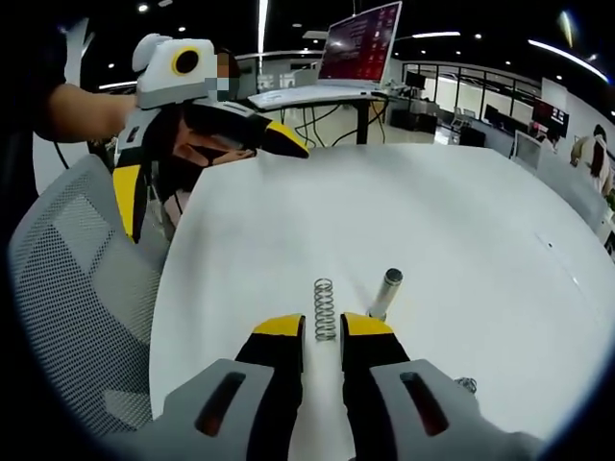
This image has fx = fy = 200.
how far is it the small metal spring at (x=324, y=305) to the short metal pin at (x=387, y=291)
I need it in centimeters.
Approx. 6.1 cm

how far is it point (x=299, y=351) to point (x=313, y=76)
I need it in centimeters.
Approx. 601.8 cm

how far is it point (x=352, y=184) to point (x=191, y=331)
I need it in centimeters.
Approx. 29.7 cm

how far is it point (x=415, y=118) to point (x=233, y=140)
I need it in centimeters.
Approx. 512.7 cm

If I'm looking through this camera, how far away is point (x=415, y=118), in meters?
Approx. 3.933 m

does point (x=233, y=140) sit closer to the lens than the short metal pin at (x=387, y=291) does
No

